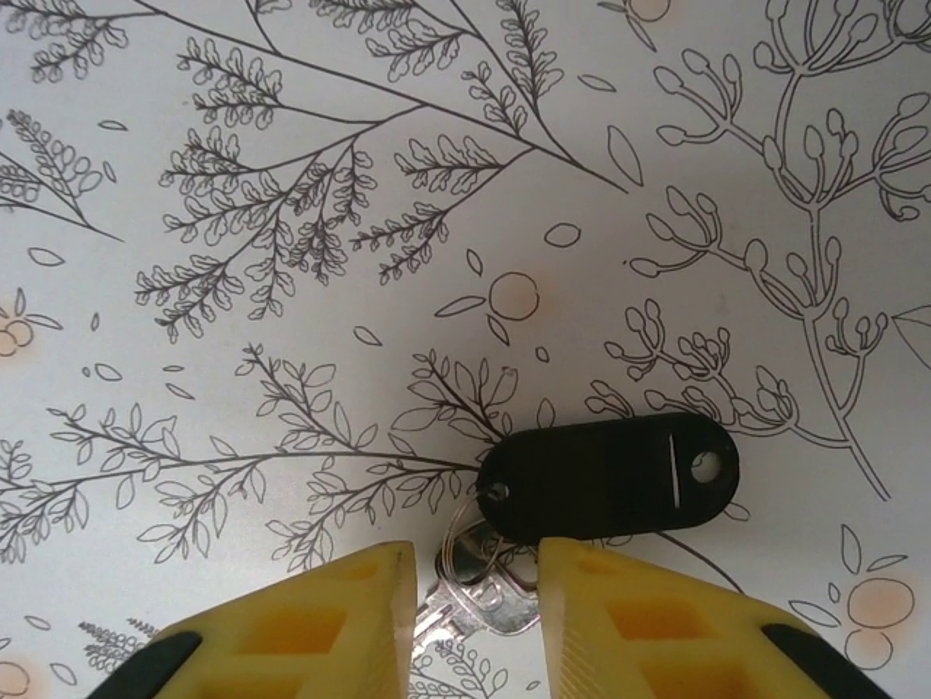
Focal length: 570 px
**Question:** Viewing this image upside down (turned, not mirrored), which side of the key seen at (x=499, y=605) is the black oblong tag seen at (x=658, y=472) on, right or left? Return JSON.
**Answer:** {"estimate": "left"}

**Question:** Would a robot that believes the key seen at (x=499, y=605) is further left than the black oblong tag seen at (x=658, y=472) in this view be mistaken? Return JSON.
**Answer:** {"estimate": "no"}

